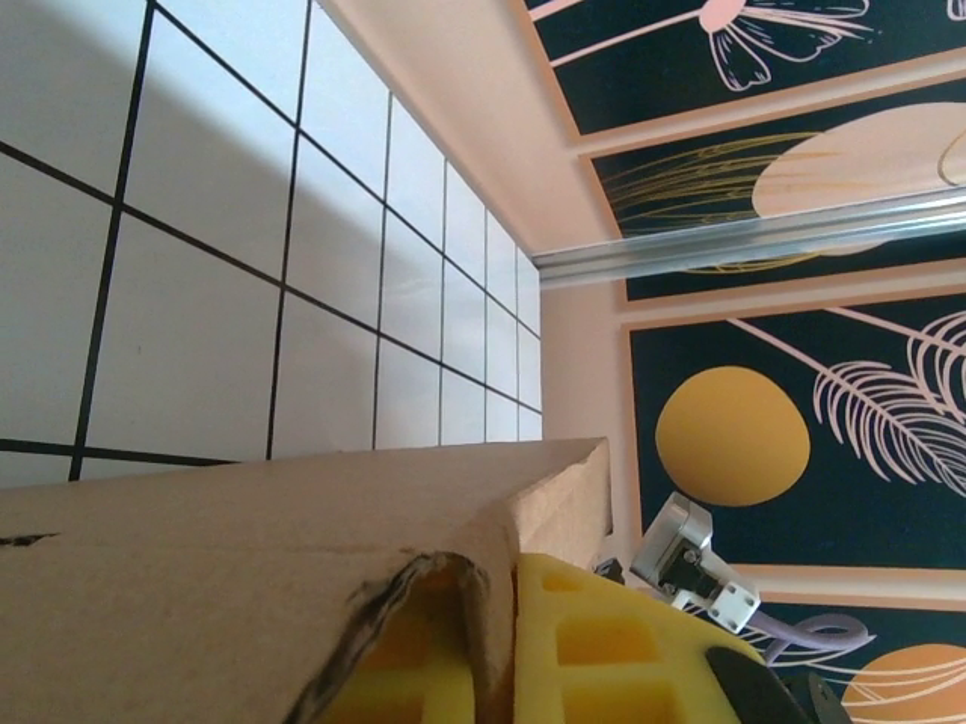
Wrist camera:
Query: left or right of the jaws: the plain brown corrugated-cardboard paper box at 216,595
Result: left
